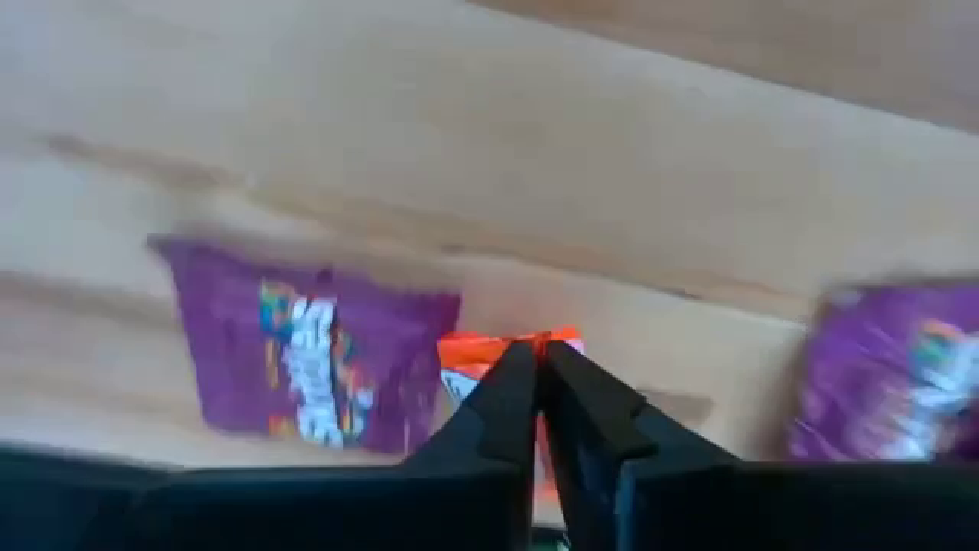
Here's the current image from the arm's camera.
Q: How big is the gap between the gripper tips and the orange-red packet at pixel (478, 355)? Tell me briefly.
A: Estimated at 23 mm.
